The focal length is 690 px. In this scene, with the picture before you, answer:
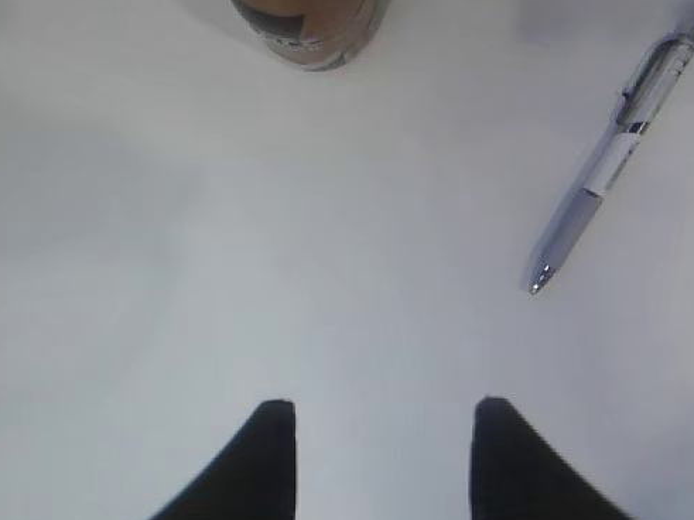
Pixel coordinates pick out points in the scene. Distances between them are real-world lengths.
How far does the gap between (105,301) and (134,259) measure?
2.7 cm

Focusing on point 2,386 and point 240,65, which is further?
point 2,386

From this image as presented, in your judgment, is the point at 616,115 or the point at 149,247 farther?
the point at 149,247

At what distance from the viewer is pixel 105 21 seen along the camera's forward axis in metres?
0.353

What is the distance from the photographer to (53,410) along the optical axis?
373 millimetres

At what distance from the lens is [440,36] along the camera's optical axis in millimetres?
337

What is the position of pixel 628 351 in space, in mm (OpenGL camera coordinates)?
(138, -45, -339)

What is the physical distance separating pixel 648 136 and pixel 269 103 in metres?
0.184

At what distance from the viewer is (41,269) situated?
0.367 meters

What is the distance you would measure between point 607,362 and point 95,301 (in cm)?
26.1

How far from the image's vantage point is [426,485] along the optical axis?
1.165 ft

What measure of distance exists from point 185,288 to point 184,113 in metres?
0.088

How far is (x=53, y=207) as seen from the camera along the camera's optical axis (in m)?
0.364

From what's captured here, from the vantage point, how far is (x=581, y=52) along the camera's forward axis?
331mm

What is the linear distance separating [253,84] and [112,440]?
0.199 metres

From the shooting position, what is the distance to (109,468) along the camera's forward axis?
1.221ft

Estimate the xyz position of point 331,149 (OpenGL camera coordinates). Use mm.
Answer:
(-8, 55, -347)

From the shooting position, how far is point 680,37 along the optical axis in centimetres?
32.1

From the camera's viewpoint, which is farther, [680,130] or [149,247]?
[149,247]

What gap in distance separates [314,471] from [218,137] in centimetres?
17.7

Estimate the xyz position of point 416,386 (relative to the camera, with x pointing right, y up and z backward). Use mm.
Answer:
(35, -64, -352)
